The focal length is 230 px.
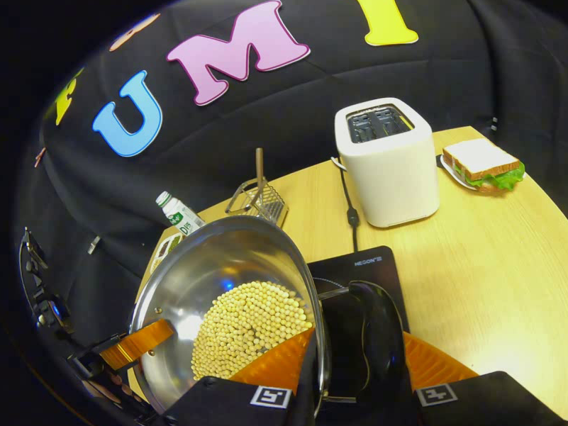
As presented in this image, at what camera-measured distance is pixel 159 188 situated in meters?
0.856

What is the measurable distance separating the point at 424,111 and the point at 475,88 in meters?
0.247

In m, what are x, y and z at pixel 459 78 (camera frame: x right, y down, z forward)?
(0.522, -0.550, 0.462)

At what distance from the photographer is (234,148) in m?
0.741

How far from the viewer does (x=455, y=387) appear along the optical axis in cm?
3.9

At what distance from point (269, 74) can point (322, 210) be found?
0.500 metres

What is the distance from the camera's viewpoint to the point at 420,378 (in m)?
0.056

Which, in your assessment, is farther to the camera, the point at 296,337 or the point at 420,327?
the point at 420,327

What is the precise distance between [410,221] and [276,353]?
0.307 metres

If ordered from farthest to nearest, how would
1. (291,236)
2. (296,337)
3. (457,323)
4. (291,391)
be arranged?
(291,236) → (457,323) → (296,337) → (291,391)

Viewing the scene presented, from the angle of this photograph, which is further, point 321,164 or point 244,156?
point 244,156

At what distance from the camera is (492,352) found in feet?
0.385

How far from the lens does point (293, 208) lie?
1.691 ft

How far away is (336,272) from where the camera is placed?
10.56 inches

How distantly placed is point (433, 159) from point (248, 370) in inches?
12.17

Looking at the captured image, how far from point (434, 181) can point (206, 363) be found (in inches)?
15.58

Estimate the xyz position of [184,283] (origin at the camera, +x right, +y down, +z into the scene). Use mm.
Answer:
(-138, 98, 268)

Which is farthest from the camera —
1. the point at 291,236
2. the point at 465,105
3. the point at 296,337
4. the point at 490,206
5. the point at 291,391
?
the point at 465,105

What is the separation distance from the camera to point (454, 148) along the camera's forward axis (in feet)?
1.053

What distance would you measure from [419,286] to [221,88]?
756 mm

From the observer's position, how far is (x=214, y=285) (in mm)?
268

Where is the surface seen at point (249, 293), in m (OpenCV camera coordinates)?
(-0.043, 0.100, 0.244)
